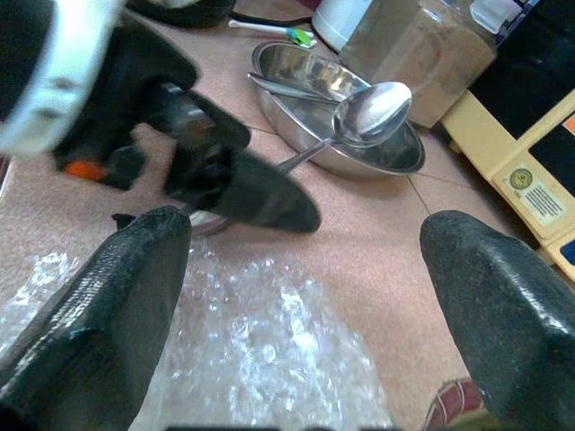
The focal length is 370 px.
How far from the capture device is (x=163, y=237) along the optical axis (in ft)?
0.259

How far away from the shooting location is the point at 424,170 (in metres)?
0.355

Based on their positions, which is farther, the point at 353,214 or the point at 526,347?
the point at 353,214

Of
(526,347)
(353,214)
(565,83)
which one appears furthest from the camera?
(565,83)

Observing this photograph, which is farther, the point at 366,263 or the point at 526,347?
the point at 366,263

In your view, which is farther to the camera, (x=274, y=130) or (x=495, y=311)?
(x=274, y=130)

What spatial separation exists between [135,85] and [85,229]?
74mm

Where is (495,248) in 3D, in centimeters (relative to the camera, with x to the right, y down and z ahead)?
(4.2, 0.7, 7.2)

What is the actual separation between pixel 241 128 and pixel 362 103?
0.103m

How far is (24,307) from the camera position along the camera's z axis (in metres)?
0.119

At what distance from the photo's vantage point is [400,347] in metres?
0.190

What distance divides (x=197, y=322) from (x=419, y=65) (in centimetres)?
32.4

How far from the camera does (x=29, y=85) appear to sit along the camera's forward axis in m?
0.088

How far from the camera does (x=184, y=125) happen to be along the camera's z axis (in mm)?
114

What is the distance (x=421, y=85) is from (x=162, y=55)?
312 mm

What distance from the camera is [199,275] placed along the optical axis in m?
0.145

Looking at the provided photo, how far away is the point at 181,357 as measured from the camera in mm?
114

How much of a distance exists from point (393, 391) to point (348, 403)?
71mm

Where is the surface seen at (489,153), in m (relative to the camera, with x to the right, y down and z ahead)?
(0.202, -0.057, 0.356)

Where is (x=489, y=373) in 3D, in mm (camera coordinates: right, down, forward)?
(41, 33, 73)

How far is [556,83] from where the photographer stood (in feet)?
1.030

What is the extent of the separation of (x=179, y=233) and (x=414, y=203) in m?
0.253

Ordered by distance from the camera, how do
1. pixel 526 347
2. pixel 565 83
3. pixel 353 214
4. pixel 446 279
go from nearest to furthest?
pixel 526 347 < pixel 446 279 < pixel 353 214 < pixel 565 83
